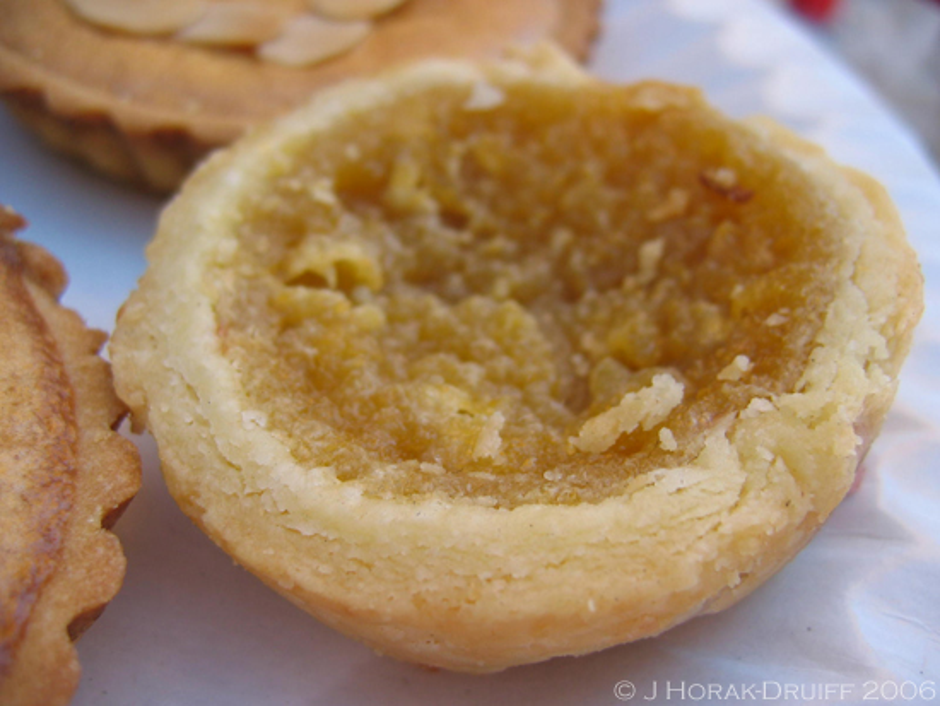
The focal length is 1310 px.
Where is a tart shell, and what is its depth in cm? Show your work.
Position in the image: (515, 549)
Edges: (152, 433), (877, 426)
Size in pixels = sqrt((877 - 152)^2 + (433 - 426)^2) = 725 px
Actual size ≈ 5.9 cm
Depth = focal length * actual size / size in pixels = 1310 * 5.9 / 725 = 10.7 cm
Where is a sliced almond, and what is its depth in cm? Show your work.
Position in the image: (313, 40)
Edges: (258, 52), (371, 28)
Size in pixels = sqrt((371 - 258)^2 + (52 - 28)^2) = 116 px
Actual size ≈ 1.5 cm
Depth = focal length * actual size / size in pixels = 1310 * 1.5 / 116 = 16.9 cm
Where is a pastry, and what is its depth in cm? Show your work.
Position in the image: (515, 358)
Edges: (118, 378), (911, 330)
Size in pixels = sqrt((911 - 118)^2 + (378 - 330)^2) = 794 px
Actual size ≈ 7.1 cm
Depth = focal length * actual size / size in pixels = 1310 * 7.1 / 794 = 11.7 cm
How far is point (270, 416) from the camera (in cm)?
11.1
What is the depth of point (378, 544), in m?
0.104
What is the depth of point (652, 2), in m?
0.195
